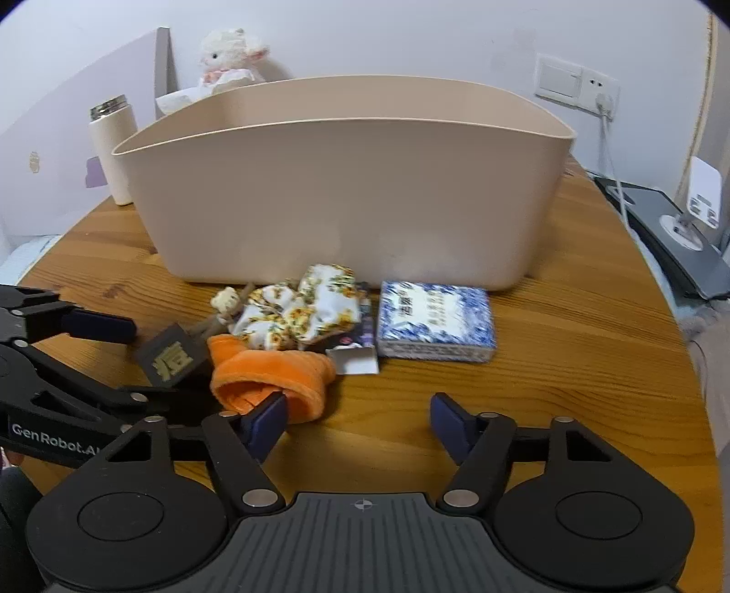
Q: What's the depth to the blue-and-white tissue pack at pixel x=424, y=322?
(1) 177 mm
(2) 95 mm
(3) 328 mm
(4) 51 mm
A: (1) 177 mm
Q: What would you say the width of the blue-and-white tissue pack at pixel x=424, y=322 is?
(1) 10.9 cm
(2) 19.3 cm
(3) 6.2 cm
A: (3) 6.2 cm
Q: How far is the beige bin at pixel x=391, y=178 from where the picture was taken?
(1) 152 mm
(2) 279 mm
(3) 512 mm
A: (1) 152 mm
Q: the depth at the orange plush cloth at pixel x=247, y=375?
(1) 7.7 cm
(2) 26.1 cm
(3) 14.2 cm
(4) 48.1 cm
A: (3) 14.2 cm
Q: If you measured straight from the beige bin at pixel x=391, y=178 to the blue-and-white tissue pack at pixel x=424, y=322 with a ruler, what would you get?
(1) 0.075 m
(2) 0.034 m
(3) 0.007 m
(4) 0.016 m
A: (1) 0.075 m
